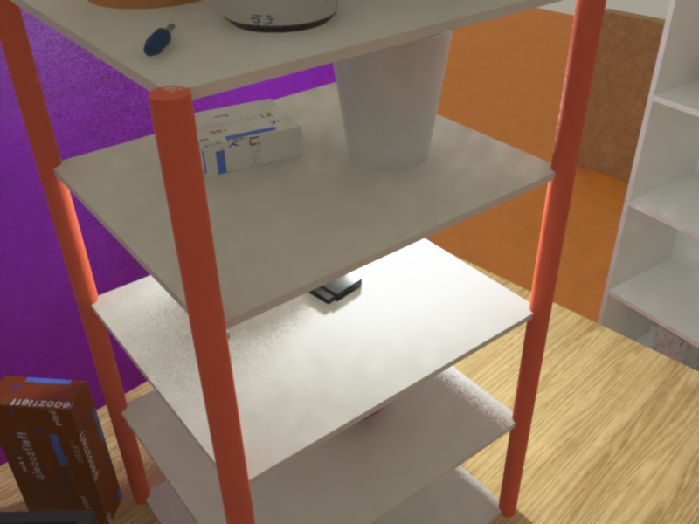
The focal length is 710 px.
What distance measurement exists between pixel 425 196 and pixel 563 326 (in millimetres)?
600

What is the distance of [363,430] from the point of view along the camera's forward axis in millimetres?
694

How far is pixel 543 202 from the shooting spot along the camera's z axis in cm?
261.8

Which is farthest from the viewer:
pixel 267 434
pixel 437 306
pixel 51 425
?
pixel 51 425

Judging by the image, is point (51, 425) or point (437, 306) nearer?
point (437, 306)

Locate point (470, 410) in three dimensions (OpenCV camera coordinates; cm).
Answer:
(12.1, 14.8, 71.2)

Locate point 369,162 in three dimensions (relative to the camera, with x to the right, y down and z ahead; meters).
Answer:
(0.015, -0.077, 0.548)

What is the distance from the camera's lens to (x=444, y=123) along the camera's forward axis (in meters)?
0.625

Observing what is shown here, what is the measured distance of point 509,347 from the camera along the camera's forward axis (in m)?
1.005

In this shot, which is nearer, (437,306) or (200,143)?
(200,143)

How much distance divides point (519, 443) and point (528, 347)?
0.403 feet

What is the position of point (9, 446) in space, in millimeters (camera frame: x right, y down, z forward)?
(-340, 184, 713)

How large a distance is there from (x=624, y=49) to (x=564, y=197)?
2.242m

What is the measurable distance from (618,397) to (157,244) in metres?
0.678

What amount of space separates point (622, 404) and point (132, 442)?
0.597 meters

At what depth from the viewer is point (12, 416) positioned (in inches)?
27.04

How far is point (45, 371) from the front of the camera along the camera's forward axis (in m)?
1.002

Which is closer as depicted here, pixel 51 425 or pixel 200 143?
pixel 200 143

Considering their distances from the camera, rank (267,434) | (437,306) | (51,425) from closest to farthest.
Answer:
(267,434)
(437,306)
(51,425)

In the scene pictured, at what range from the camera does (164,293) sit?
65.4cm

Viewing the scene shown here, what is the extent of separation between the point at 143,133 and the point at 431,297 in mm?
520

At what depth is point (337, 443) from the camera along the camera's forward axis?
681 mm

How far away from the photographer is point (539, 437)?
2.847ft
